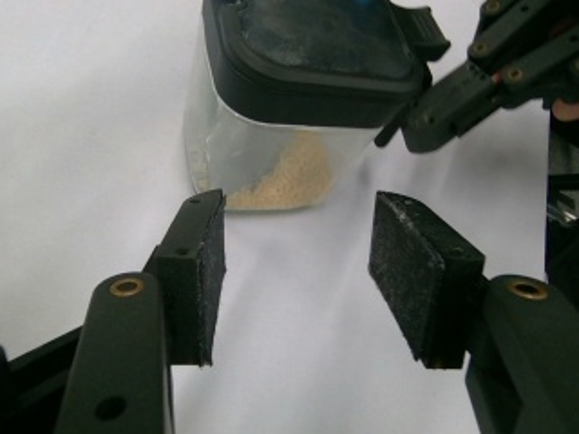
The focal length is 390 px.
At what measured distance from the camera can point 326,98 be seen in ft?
0.437

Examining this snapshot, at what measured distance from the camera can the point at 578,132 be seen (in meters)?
1.354

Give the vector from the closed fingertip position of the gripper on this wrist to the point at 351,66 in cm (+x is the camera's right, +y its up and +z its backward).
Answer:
(2.0, 5.4, -2.5)

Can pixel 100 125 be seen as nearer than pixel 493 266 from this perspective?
Yes

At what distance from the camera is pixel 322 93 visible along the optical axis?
13.1 centimetres

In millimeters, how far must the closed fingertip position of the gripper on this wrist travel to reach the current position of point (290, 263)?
80

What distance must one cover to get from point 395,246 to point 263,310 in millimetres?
92

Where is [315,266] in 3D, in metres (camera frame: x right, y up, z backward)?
(0.012, -0.024, -0.194)

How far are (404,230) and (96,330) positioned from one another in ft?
0.217

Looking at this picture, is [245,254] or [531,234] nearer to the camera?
[245,254]

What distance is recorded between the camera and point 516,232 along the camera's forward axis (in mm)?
254

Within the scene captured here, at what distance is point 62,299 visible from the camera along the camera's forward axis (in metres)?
0.147

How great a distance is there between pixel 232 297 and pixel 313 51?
104mm

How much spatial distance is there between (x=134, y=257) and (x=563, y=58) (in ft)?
0.634

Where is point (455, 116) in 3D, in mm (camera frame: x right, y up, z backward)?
(72, 44, -178)

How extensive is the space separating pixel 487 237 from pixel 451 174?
46 mm

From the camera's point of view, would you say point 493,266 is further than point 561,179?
No

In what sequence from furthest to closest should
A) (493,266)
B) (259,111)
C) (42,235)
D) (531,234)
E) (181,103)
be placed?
(531,234) → (493,266) → (181,103) → (42,235) → (259,111)

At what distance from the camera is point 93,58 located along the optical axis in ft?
0.683

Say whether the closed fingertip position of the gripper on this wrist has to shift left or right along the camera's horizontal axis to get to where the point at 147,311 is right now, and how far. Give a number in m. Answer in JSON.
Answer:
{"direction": "left", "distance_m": 0.025}

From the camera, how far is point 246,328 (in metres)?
0.167

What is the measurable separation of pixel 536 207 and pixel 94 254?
0.891 ft

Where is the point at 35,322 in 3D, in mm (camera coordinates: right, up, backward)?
(-95, -40, -140)

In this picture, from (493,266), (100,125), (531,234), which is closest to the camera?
(100,125)

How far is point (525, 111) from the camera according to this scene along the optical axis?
325mm

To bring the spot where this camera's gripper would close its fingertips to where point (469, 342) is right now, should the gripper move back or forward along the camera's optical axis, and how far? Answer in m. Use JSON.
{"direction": "back", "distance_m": 0.032}

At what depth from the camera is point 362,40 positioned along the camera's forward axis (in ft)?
0.480
